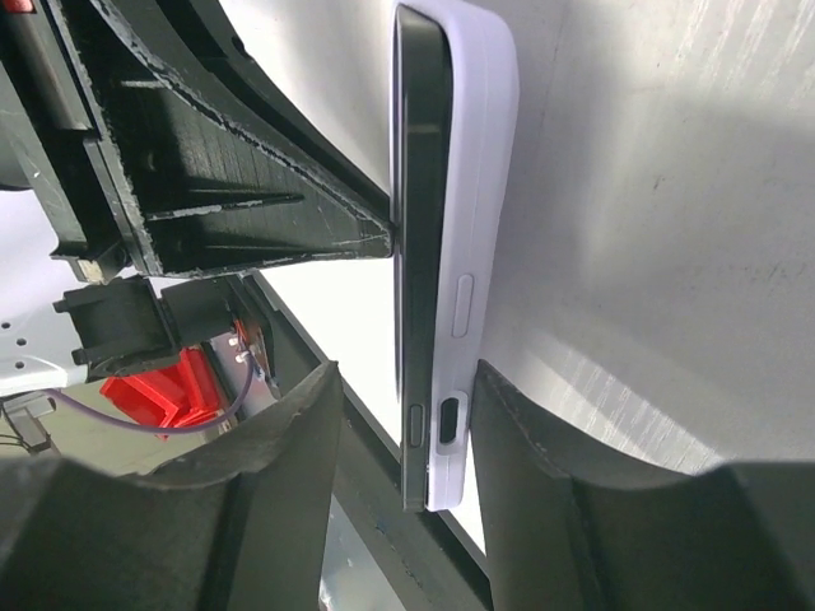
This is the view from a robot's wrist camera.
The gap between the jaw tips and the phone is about 3 inches.
